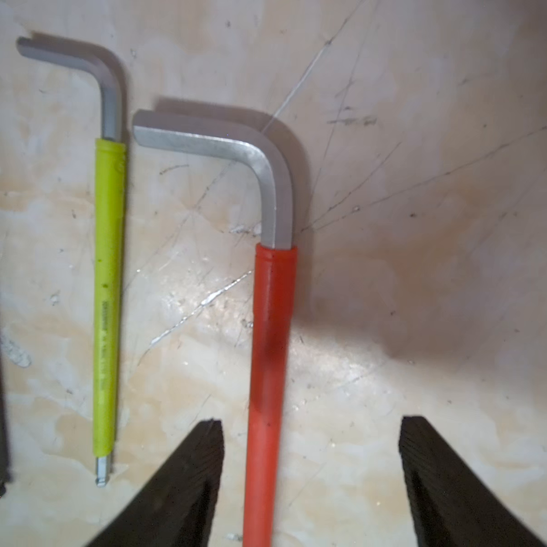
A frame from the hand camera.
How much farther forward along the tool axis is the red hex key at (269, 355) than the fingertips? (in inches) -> Around 0.9 inches
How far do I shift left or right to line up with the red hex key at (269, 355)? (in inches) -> 0.5 inches left
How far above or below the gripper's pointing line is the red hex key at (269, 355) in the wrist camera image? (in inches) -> 0.5 inches up
